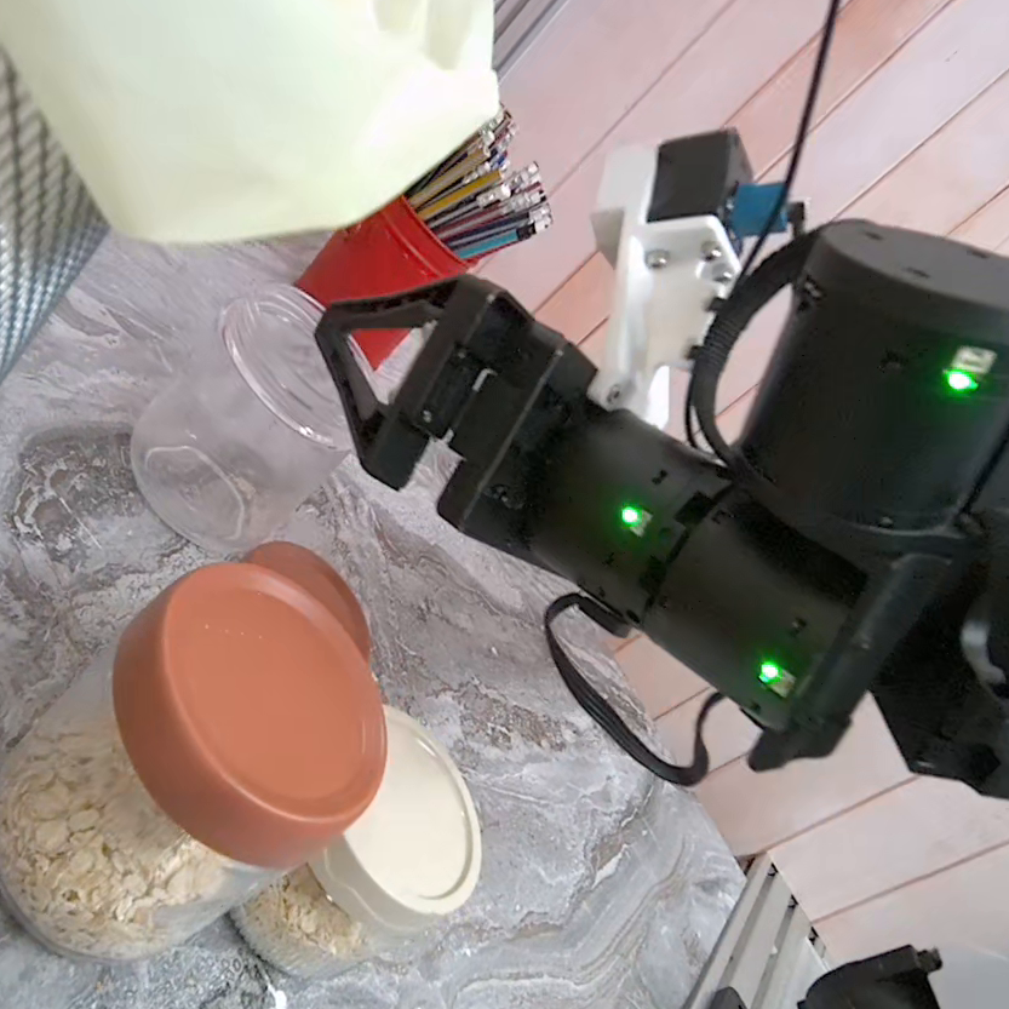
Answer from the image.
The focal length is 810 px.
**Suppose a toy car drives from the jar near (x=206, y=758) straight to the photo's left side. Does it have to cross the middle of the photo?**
No.

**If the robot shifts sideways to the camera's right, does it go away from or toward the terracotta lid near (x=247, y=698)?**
Away from.

